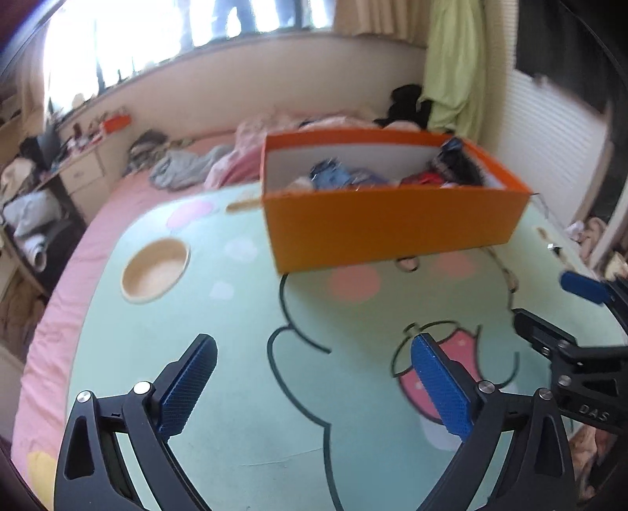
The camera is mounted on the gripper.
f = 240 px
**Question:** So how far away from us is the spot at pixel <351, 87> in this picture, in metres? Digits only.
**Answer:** 1.087

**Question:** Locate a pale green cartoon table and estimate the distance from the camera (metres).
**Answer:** <235, 353>, 0.135 m

